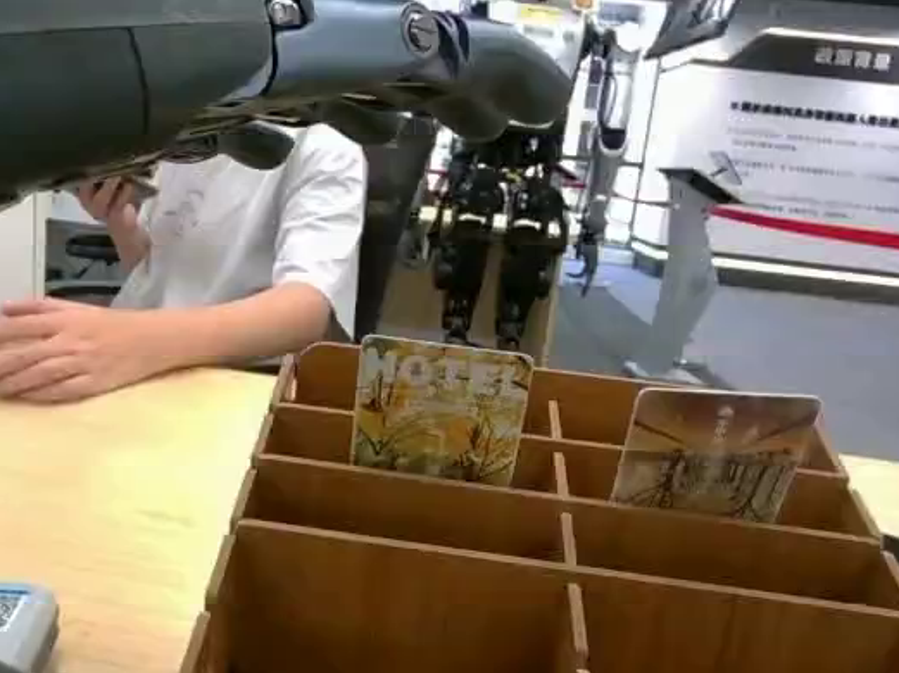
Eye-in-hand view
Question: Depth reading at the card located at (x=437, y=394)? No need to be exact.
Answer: 10 inches.

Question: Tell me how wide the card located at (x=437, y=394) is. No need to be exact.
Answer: 2 inches.

